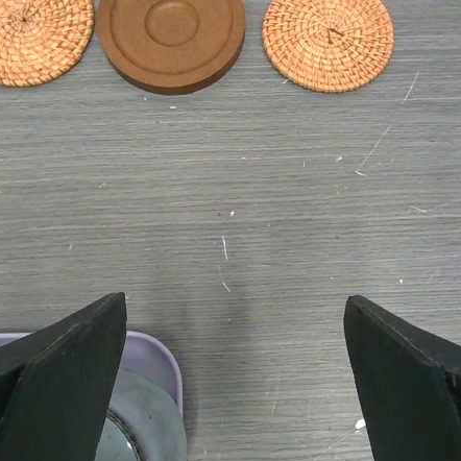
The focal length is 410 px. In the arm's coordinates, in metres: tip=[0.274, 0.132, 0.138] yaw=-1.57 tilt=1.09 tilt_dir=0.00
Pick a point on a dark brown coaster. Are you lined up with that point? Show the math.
Dark brown coaster: at (169, 46)
Spot straight below the gripper: (237, 321)
Offset right in the image ≈ -0.050 m
Offset up in the image ≈ 0.197 m
Image right, in the arm's axes = (cos(yaw), sin(yaw)) = (cos(-1.57), sin(-1.57)) = (0.001, -1.000)
Image up, in the arm's axes = (-sin(yaw), cos(yaw)) = (1.000, 0.001)
Move = offset right × image right + offset up × image up = -0.050 × (0.001, -1.000) + 0.197 × (1.000, 0.001) = (0.197, 0.050) m
Goal = tip + move = (0.274, 0.132) + (0.197, 0.050) = (0.471, 0.182) m
Distance to move = √(0.197² + 0.050²) = 0.203 m
Lined up (within 0.02 m)? 0.203 ≥ 0.02, so no
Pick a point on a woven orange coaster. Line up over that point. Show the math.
Woven orange coaster: at (330, 46)
Spot straight below the gripper: (237, 321)
Offset right in the image ≈ 0.069 m
Offset up in the image ≈ 0.200 m
Image right, in the arm's axes = (cos(yaw), sin(yaw)) = (cos(-1.57), sin(-1.57)) = (0.001, -1.000)
Image up, in the arm's axes = (-sin(yaw), cos(yaw)) = (1.000, 0.001)
Move = offset right × image right + offset up × image up = 0.069 × (0.001, -1.000) + 0.200 × (1.000, 0.001) = (0.200, -0.069) m
Goal = tip + move = (0.274, 0.132) + (0.200, -0.069) = (0.474, 0.063) m
Distance to move = √(0.200² + (-0.069)²) = 0.212 m
Already lined up (within 0.02 m)? 0.212 ≥ 0.02, so no
